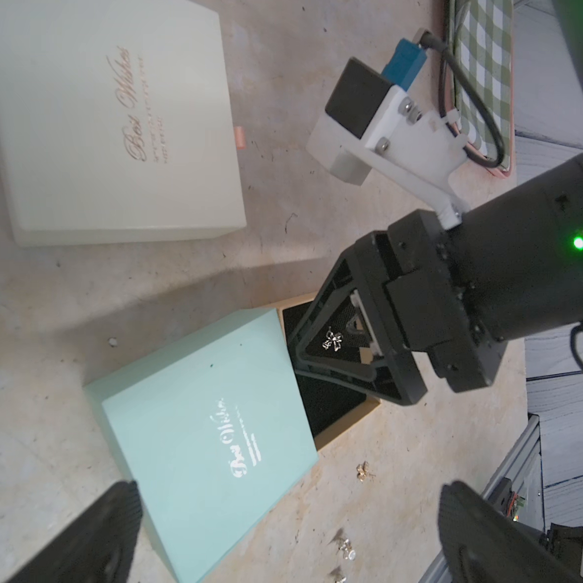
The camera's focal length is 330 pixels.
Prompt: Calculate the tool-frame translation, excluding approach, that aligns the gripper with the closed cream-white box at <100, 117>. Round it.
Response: 7 cm left, then 9 cm up

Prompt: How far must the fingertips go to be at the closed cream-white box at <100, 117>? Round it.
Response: roughly 14 cm

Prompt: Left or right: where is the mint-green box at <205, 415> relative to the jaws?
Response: left

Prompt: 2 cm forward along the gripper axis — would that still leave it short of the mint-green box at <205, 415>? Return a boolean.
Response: true

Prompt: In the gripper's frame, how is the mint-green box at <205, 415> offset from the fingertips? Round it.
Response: 3 cm left, then 2 cm down, then 5 cm forward

